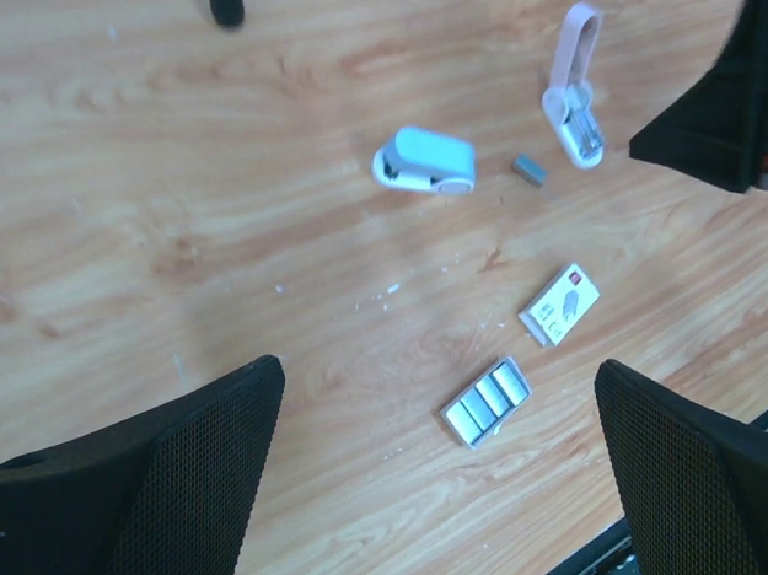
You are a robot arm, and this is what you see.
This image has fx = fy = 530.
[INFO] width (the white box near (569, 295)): 3.3 centimeters
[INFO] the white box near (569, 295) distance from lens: 36.8 centimeters
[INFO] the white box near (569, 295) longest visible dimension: 5.8 centimeters
